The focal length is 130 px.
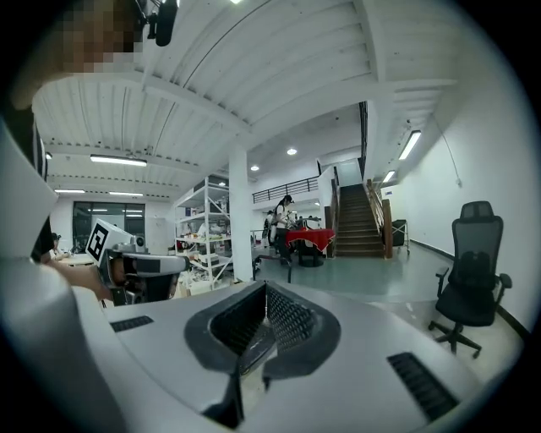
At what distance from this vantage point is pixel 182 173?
3294 mm

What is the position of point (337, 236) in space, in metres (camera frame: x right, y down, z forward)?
(2.033, 0.494, 3.434)

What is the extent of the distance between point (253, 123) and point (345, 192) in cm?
557.2

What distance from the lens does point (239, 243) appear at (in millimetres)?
2040

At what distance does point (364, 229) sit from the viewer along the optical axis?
3125 mm

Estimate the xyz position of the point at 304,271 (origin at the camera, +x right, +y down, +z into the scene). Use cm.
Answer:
(71.0, 99.3, 231.0)

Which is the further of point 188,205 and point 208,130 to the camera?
point 188,205

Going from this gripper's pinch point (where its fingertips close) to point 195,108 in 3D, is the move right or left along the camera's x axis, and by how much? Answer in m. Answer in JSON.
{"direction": "left", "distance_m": 0.902}

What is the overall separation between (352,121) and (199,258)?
7703 mm

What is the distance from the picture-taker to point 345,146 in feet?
17.916

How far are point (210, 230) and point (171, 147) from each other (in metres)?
1.941

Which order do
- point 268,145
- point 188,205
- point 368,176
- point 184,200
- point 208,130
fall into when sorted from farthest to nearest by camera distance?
point 268,145, point 368,176, point 188,205, point 184,200, point 208,130

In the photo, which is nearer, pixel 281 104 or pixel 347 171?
pixel 281 104

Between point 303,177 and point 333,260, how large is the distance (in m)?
6.160

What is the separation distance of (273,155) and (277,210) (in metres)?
5.690

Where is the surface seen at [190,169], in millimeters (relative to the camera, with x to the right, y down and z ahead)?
(-1976, -1279, 2871)

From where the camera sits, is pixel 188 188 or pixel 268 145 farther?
pixel 268 145

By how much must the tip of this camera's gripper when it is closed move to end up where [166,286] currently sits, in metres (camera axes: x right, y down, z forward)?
(-0.166, 0.061, 0.062)

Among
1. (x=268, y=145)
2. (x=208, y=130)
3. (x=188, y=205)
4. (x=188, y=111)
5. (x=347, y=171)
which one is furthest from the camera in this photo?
(x=347, y=171)

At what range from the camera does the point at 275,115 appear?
1.610 meters

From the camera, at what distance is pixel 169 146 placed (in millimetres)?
2013

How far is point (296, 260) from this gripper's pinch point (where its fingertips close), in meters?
3.133

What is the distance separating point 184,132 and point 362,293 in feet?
11.773

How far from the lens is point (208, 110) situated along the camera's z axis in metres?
1.268

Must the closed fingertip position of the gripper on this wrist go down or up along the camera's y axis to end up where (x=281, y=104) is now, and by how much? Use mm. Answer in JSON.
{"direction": "up", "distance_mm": 1703}

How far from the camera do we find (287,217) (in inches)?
115.11

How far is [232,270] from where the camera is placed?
8.147 ft
